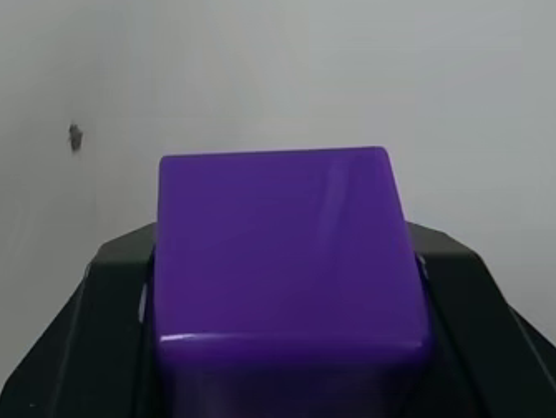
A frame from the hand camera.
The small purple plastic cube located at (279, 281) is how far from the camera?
7.1 cm

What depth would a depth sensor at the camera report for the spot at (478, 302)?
6.9 cm

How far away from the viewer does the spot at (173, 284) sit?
7.0 cm

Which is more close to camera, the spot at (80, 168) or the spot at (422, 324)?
the spot at (422, 324)

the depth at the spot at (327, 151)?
8.1 cm

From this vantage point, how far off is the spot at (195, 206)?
7.6 cm

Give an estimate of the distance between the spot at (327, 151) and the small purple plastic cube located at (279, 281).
1.9 cm

